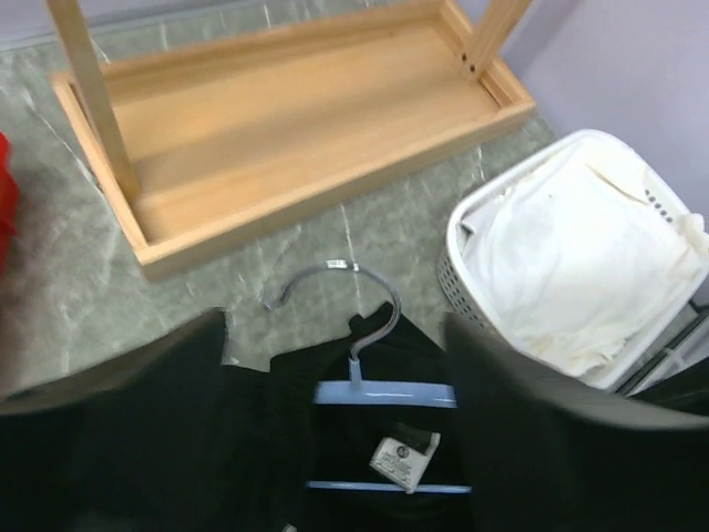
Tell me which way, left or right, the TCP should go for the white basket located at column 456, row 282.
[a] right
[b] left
a
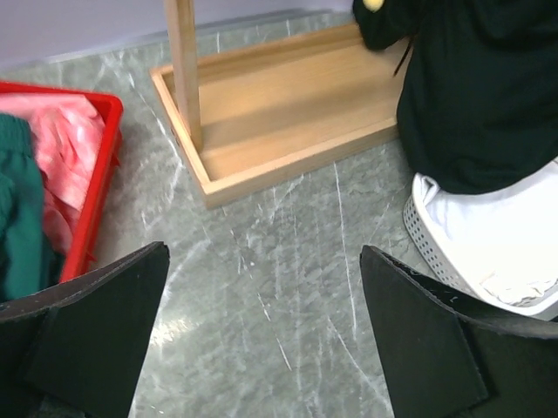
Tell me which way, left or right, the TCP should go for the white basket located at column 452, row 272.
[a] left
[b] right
b
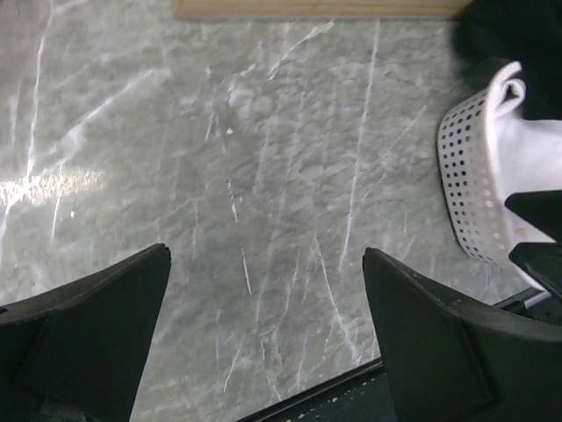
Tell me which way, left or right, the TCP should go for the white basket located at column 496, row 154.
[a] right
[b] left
a
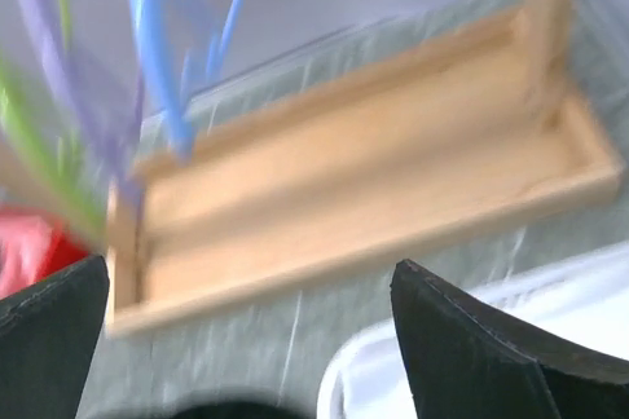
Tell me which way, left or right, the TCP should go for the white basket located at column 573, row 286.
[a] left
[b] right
b
